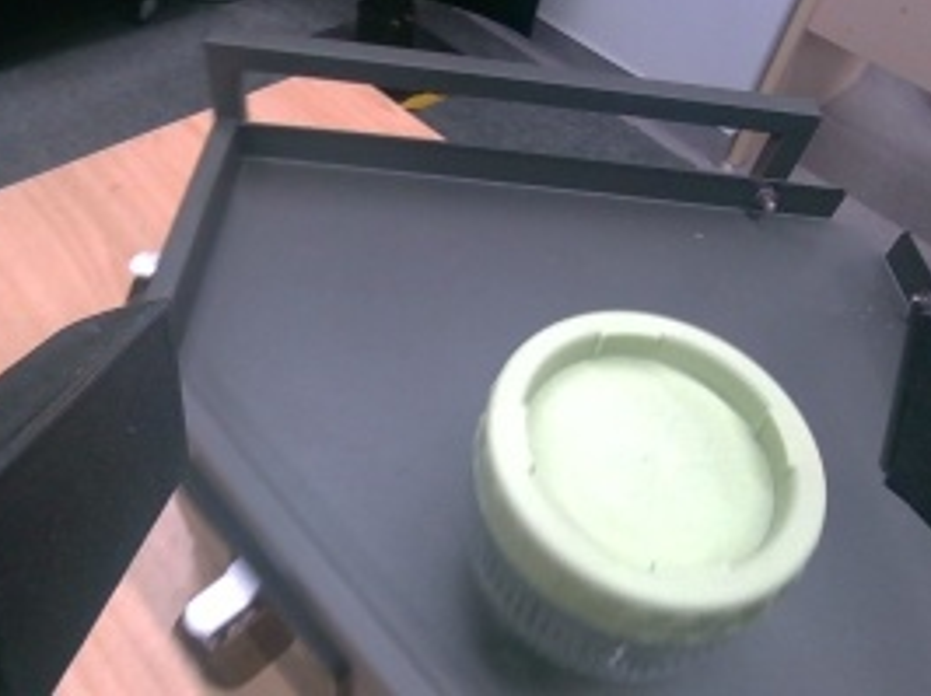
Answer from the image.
Carrying the pale green round lid to the tray located at (376, 260) means a horizontal move to the left in the frame.
Against the tray located at (376, 260), in depth from the camera, the pale green round lid is closer.
The pale green round lid is the target; the vertical direction the tray located at (376, 260) needs to travel in the image is down.
